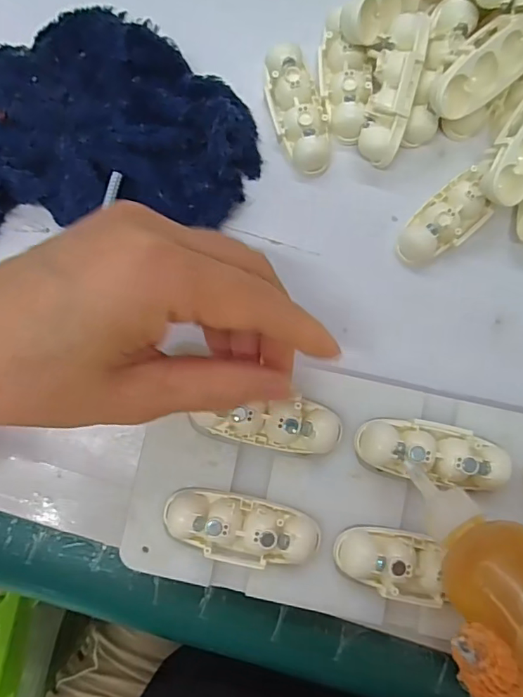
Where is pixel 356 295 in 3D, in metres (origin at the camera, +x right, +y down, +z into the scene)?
(0.046, -0.025, 0.244)

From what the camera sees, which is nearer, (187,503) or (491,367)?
(187,503)

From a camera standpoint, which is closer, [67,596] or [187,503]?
[187,503]

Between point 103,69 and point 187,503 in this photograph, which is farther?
point 103,69

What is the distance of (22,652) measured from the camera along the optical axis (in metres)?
0.377

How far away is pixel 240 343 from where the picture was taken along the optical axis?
0.196 metres

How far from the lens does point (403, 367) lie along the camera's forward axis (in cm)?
24.4

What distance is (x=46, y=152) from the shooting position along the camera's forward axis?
23.5 centimetres

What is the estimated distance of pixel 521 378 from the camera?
24.2 centimetres

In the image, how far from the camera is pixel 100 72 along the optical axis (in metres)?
0.241

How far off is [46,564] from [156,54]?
9.56 inches

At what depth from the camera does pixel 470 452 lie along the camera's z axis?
0.206 meters

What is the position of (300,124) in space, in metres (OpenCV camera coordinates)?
(0.018, -0.105, 0.238)

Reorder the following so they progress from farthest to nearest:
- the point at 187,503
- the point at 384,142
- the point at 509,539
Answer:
the point at 384,142 → the point at 187,503 → the point at 509,539

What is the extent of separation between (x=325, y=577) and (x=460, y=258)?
159mm

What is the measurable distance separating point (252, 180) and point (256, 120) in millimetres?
30

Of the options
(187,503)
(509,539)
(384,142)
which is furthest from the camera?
(384,142)

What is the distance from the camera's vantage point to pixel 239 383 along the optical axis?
173mm

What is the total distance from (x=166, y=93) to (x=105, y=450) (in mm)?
169

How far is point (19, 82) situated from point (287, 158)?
0.411 feet

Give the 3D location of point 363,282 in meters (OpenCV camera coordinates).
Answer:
(0.049, -0.032, 0.244)

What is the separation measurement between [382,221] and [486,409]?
0.328ft

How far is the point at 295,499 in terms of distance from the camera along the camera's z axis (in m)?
0.218
